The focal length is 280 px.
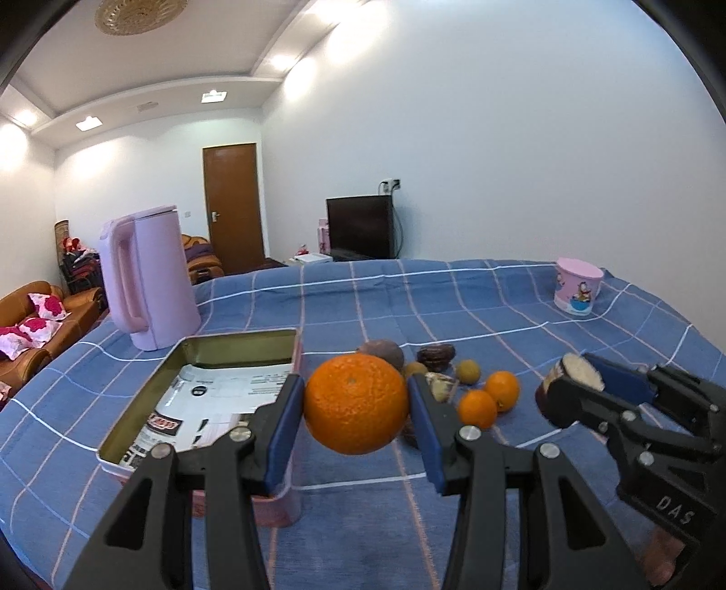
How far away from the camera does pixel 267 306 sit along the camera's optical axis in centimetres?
45.5

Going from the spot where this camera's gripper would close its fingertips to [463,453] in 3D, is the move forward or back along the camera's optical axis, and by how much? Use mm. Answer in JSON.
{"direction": "back", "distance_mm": 61}

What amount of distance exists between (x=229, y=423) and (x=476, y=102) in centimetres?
158.7

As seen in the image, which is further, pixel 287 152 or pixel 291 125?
pixel 287 152

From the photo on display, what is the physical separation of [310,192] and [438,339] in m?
2.73

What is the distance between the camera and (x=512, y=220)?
1.11 m

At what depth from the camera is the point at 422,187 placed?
1.51m

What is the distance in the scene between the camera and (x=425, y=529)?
12.5 centimetres

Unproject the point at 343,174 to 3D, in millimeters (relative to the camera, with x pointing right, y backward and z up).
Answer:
(-101, -2142, 1149)

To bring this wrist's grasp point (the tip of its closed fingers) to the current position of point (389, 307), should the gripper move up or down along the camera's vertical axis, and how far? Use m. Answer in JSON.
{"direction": "up", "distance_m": 0.039}

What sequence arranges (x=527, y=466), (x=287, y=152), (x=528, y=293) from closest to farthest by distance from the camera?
(x=527, y=466) < (x=528, y=293) < (x=287, y=152)

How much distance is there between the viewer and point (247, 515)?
0.05 meters

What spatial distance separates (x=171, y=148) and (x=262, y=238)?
7.094 ft

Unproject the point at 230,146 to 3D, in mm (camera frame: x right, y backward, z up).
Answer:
(-1925, -3435, 2535)

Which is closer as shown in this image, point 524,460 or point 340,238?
point 524,460

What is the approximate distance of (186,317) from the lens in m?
0.39

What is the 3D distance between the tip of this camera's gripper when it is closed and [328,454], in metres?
0.10

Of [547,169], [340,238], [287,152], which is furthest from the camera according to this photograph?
[287,152]

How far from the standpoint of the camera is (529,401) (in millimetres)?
220

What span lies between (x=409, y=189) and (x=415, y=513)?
1.74m

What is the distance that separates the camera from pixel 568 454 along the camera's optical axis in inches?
5.95

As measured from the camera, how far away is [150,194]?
9.632 ft

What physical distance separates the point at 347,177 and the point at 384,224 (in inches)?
28.58

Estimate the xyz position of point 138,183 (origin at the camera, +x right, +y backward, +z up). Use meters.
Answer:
(-3.119, -2.761, 1.822)

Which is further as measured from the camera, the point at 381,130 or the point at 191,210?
the point at 191,210

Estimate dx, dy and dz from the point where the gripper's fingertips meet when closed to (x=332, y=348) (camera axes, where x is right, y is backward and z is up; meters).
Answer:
(-0.028, -0.214, -0.013)

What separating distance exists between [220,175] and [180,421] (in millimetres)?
4356
